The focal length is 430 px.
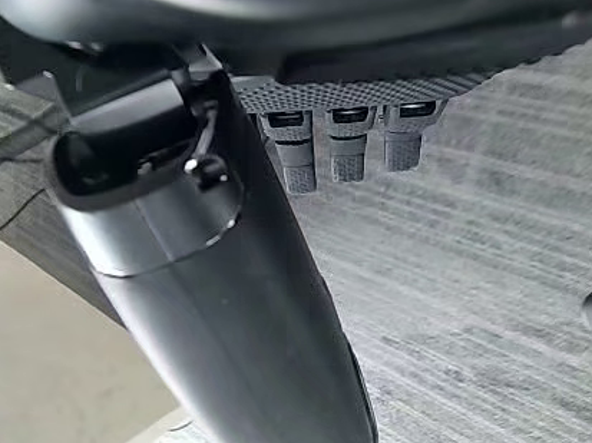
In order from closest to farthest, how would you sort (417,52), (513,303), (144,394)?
(417,52)
(513,303)
(144,394)

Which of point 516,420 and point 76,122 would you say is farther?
point 516,420

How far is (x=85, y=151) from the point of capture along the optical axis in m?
0.070

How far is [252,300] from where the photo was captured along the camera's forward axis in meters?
0.075

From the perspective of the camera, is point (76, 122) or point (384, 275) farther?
point (384, 275)

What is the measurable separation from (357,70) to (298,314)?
0.147ft

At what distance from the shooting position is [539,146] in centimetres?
52.8

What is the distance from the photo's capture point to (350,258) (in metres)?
0.696

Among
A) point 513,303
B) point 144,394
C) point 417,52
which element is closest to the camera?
point 417,52

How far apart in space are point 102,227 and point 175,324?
2.1cm

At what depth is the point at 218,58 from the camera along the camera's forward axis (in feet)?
0.214

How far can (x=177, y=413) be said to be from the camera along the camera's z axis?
86.5 cm

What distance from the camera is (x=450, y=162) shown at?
584mm

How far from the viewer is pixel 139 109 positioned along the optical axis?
6.6 cm

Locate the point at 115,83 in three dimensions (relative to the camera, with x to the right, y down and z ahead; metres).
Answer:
(-0.027, -0.021, 0.064)

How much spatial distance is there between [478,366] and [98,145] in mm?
668

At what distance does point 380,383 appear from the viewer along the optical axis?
0.718 metres

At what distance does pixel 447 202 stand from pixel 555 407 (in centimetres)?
30.7

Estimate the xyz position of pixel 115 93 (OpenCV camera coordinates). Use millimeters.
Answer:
(-27, -19, 65)

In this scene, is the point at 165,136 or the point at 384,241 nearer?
the point at 165,136

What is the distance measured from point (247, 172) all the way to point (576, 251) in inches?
22.93

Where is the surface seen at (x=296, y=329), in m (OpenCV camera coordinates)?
(0.000, 0.020, 0.082)

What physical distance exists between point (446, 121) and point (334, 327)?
0.542 metres
